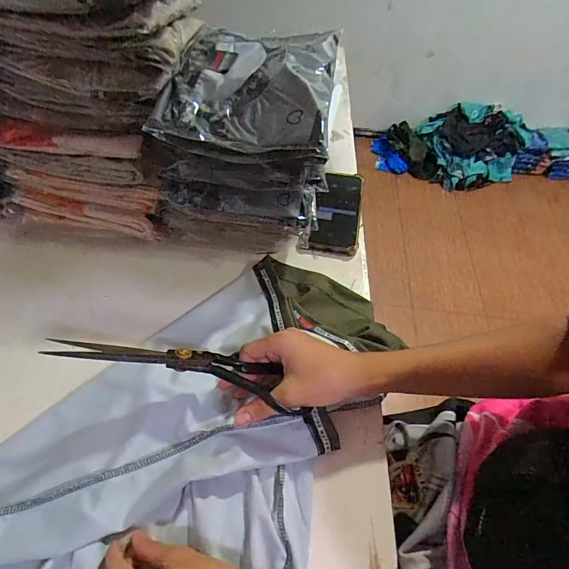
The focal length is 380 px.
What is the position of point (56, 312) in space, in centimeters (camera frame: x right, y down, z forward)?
(-28.2, 3.4, 45.3)

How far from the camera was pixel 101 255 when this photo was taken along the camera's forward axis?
50.3 centimetres

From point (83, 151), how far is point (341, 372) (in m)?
0.379

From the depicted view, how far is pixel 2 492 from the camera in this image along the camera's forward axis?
33.3cm

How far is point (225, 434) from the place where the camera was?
36.7 cm

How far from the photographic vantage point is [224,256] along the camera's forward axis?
1.749 ft

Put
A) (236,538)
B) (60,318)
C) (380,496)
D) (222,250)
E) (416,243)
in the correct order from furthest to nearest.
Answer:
(416,243), (222,250), (60,318), (380,496), (236,538)

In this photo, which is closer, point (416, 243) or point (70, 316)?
point (70, 316)

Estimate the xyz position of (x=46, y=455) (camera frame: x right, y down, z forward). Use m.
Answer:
(-0.231, 0.165, 0.353)

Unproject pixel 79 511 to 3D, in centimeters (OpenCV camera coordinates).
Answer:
(-18.2, 20.1, 32.4)

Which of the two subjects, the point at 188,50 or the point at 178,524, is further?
the point at 188,50

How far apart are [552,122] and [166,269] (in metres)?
2.113

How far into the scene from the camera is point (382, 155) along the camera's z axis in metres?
2.062

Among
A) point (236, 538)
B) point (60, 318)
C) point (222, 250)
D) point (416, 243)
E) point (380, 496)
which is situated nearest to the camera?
point (236, 538)

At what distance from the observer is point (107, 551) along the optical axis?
315 mm

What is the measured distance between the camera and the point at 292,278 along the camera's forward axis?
510 mm

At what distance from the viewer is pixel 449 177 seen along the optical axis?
1933 millimetres

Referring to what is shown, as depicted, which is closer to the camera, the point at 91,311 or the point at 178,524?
the point at 178,524

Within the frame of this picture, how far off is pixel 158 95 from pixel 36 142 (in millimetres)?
162

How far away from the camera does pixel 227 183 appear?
0.436 meters

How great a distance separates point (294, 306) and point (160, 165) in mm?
230

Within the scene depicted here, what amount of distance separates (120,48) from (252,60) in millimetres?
141

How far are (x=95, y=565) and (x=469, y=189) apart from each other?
2.107 meters
